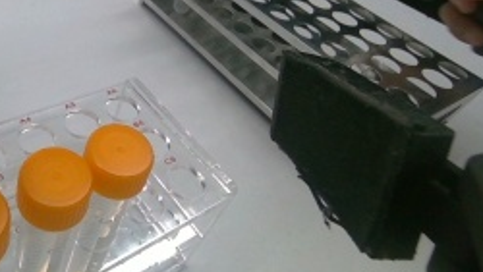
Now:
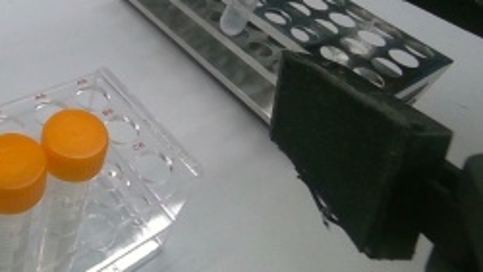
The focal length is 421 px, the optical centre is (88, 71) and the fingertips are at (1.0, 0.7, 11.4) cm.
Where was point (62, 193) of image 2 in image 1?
[102, 209]
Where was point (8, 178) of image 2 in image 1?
[54, 194]
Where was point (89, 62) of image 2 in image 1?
[114, 70]
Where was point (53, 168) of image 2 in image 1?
[97, 185]
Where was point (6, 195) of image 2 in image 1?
[52, 212]
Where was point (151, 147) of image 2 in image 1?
[183, 162]
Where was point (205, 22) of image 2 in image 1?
[229, 32]
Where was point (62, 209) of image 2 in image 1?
[99, 224]
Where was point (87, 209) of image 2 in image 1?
[119, 223]
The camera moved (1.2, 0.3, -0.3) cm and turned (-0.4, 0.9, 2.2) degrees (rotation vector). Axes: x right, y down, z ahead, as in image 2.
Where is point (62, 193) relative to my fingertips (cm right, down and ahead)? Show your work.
Match in image 1: (102, 209)
Lens distortion: small
With the camera's turn undone = (102, 209) rotated by (0.4, -0.9, -2.2) degrees = (101, 205)
Parallax in x = 101 - 62 = 39 px
Pixels from centre = 101 - 88 = 13 px
Depth = (focal length * move right - pixels from centre * move ahead) / parallax = (421 * 1.2 - 13 * (-0.3)) / 39 = (505.2 - (-3.9)) / 39 = 509.1 / 39 = 13.1 cm
Right of the camera = (x - centre x) * depth / focal length = (62 - 88) * 13.1 / 421 = -0.8 cm
Down from the camera = (y - centre y) * depth / focal length = (193 - 71) * 13.1 / 421 = 3.8 cm
Offset = (right, down, depth) - fingertips = (-0.8, 3.8, 13.1) - (1.0, 0.7, 11.4) = (-1.8, 3.1, 1.7) cm
If I closed now, would that point be between the fingertips? no
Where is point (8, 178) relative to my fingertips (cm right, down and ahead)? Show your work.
Match in image 1: (54, 194)
Lens distortion: small
With the camera's turn undone = (54, 194) rotated by (0.4, -0.9, -2.2) degrees = (52, 192)
Parallax in x = 52 - 8 = 44 px
Pixels from centre = 52 - 88 = -36 px
Depth = (focal length * move right - pixels from centre * move ahead) / parallax = (421 * 1.2 - (-36) * (-0.3)) / 44 = (505.2 - 10.8) / 44 = 494.4 / 44 = 11.2 cm
Right of the camera = (x - centre x) * depth / focal length = (8 - 88) * 11.2 / 421 = -2.1 cm
Down from the camera = (y - centre y) * depth / focal length = (178 - 71) * 11.2 / 421 = 2.8 cm
Offset = (right, down, depth) - fingertips = (-2.1, 2.8, 11.2) - (1.0, 0.7, 11.4) = (-3.1, 2.1, -0.2) cm
If I closed now, would that point be between the fingertips? no
